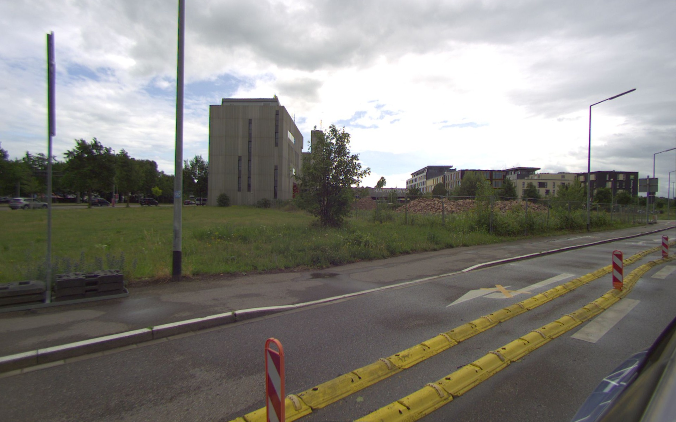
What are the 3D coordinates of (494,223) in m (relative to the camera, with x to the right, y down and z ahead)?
(7.29, 0.72, 15.88)

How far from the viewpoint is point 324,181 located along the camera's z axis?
17.5m

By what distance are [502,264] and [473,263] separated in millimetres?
1053

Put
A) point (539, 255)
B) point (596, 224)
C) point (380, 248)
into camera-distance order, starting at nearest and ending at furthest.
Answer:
point (380, 248), point (539, 255), point (596, 224)

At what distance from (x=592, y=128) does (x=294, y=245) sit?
2381 centimetres

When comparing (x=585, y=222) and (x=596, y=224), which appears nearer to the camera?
(x=585, y=222)

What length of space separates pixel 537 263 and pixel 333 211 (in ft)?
34.1

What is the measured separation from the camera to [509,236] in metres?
16.3

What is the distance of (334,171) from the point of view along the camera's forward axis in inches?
711

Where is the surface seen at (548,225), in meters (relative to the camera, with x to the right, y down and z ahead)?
(12.34, 1.05, 20.08)

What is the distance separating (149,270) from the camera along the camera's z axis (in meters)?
6.52

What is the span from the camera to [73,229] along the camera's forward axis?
17.0m

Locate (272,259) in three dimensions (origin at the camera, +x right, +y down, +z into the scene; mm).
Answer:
(-1507, 1232, 8603)

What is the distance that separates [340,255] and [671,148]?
170ft

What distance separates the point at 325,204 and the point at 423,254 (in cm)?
784

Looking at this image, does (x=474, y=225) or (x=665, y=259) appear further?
(x=474, y=225)

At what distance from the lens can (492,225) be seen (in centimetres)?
1591

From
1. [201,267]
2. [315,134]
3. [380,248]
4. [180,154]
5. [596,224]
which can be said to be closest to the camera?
[180,154]

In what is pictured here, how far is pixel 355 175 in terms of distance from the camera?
18341 mm

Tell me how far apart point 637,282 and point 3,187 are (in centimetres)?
10600

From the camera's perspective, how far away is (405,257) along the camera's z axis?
10.0m

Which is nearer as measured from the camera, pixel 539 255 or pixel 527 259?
pixel 527 259

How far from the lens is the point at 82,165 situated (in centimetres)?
5258
